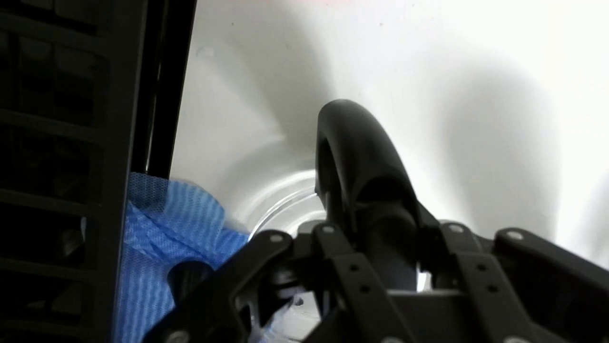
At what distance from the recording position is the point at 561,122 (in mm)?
264

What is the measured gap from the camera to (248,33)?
0.735 feet

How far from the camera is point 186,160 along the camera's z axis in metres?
0.250

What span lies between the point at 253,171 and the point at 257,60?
0.256 feet

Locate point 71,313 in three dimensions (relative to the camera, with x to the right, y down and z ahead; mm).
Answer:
(-174, 103, 258)

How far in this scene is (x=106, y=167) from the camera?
0.211 meters

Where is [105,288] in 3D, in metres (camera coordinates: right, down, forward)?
(-0.139, 0.080, 0.241)

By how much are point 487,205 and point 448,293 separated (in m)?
0.219

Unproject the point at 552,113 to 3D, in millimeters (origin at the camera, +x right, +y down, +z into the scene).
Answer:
(184, -45, 261)

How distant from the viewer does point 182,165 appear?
9.90 inches

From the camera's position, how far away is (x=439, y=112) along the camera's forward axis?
0.253 metres

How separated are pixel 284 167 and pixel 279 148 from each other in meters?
0.015

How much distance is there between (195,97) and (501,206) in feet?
0.830

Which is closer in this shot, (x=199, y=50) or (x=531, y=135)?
(x=199, y=50)

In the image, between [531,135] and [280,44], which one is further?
[531,135]

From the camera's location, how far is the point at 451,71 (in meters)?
0.243

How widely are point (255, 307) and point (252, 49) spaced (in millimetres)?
175

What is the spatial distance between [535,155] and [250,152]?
0.720 feet

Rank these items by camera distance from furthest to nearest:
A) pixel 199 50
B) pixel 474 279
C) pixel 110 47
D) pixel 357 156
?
pixel 199 50 > pixel 110 47 > pixel 357 156 > pixel 474 279

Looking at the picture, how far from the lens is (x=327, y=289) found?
0.104m

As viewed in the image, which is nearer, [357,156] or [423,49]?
[357,156]

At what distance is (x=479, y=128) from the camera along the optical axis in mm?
261

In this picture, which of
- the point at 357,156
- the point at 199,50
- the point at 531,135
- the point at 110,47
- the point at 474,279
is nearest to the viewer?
the point at 474,279
